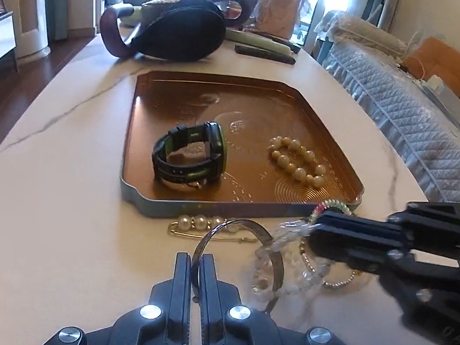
- The copper tray at 254,110 is fixed. To meet it, should the green-and-black wristwatch go farther from the camera or closer to the camera? Reply with one of those two words.
= farther
- which way does the green-and-black wristwatch move in the image to get to the copper tray at 254,110, up or down?
= up
- Would the gripper, opening to 5 centimeters, be too small for the green-and-black wristwatch? Write 1 for yes and 0 for no.
= 1
